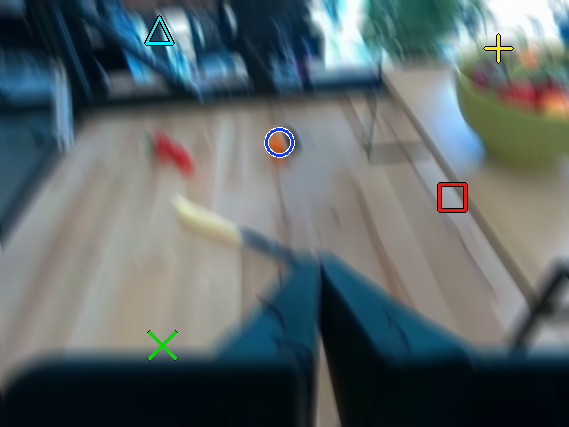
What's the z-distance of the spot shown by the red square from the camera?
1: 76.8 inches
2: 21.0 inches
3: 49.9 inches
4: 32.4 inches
2
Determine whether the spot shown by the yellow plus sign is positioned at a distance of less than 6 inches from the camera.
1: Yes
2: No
2
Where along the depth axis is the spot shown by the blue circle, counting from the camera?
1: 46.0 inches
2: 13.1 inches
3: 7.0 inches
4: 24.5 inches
4
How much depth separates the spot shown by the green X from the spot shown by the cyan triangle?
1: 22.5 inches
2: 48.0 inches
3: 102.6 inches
2
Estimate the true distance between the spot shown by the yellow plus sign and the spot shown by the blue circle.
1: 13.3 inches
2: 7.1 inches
1
